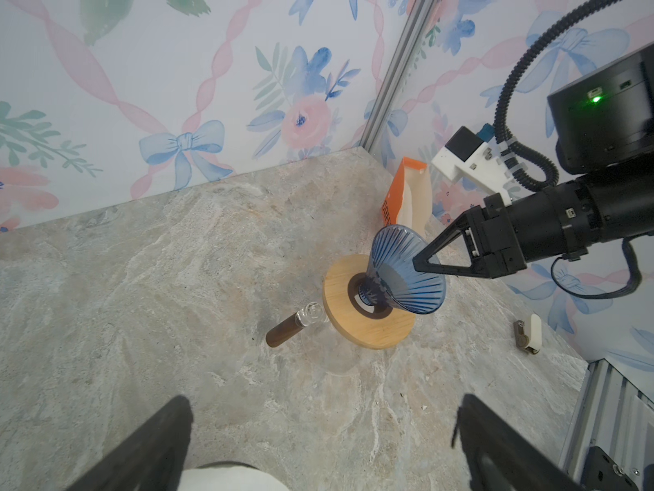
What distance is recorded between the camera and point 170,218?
467 mm

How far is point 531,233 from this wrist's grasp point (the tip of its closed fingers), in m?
0.236

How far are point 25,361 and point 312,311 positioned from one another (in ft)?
1.062

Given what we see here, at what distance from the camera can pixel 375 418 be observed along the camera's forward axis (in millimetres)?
372

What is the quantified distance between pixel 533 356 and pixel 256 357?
0.516m

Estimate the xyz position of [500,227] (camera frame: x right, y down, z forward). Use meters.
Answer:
(0.149, -0.014, 0.237)

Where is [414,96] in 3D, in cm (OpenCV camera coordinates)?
(21.9, -34.9, 69.8)

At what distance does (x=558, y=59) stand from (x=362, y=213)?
425mm

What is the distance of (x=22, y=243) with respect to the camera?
374mm

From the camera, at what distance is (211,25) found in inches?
15.63

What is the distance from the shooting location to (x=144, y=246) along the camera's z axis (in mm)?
423

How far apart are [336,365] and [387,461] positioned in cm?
12.5

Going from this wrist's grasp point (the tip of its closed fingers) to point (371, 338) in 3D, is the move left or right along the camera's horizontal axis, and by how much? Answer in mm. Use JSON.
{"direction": "right", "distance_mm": 51}

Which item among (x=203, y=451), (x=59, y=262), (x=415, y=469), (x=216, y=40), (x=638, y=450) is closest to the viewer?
(x=203, y=451)

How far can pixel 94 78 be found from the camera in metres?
0.351

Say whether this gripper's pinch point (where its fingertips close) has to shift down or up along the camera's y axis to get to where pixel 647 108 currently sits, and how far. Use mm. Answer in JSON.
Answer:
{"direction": "up", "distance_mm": 134}

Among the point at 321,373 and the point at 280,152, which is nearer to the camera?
the point at 321,373

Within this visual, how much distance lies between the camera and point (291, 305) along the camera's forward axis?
436 millimetres

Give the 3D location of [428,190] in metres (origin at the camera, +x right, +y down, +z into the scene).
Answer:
(0.199, -0.100, 0.542)

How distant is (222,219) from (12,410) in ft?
1.080

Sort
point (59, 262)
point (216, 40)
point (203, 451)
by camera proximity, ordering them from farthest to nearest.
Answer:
point (216, 40) → point (59, 262) → point (203, 451)

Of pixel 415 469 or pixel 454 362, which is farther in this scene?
pixel 454 362

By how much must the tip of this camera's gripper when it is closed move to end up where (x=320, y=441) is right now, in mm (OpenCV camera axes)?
(-7, 176, 245)

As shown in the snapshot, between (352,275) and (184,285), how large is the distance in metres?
0.251

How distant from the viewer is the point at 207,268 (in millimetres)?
433

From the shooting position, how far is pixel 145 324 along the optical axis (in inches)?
14.13

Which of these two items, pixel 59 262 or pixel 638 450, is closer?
pixel 59 262
